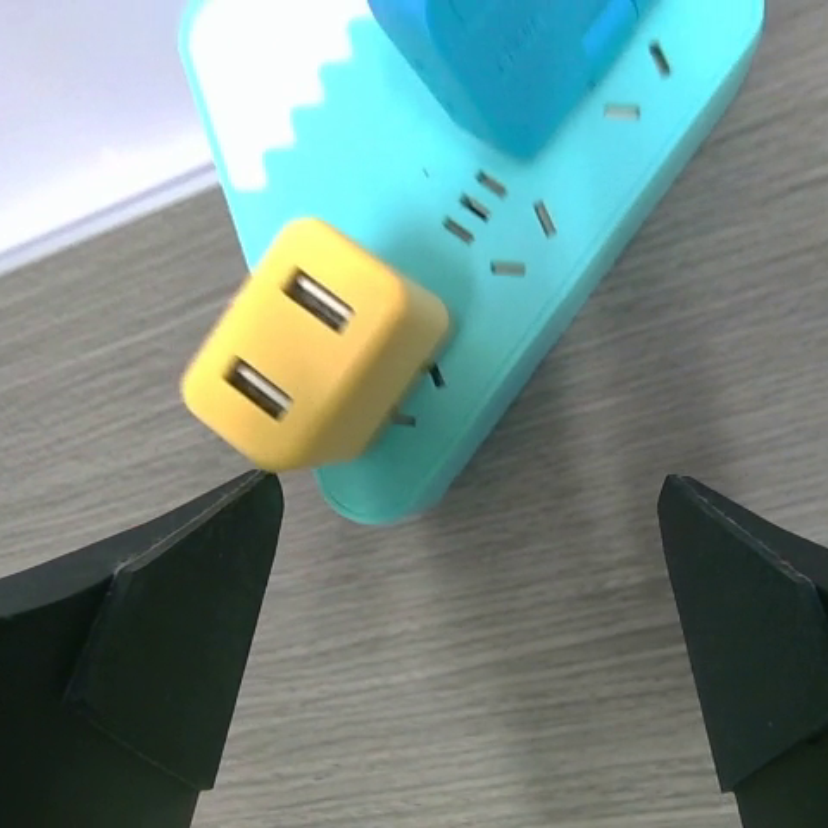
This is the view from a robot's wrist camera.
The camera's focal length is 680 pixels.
If the arm carries something sideways from the blue plug seen at 508,64 to the yellow plug seen at 325,340, which direction does it move across the picture, left or right?
left
The arm sets a ruler down so it separates the blue plug seen at 508,64 from the yellow plug seen at 325,340. Which side of the ruler is the yellow plug seen at 325,340 on in the image, right or left?
left
Scanning this photo from bottom to top, which do you reach first, the blue plug seen at 508,64 or the yellow plug seen at 325,340?
the yellow plug
